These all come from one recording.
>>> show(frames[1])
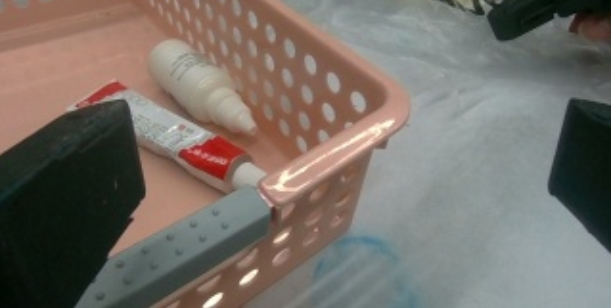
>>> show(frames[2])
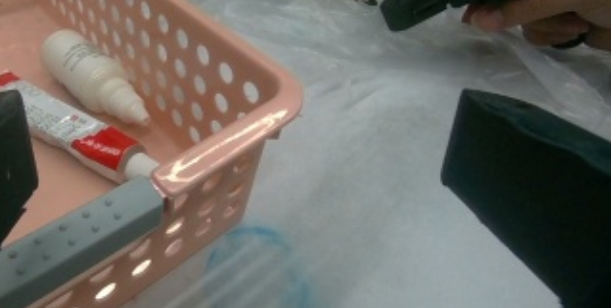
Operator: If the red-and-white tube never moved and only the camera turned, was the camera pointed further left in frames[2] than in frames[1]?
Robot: no
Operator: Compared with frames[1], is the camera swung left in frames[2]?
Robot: no
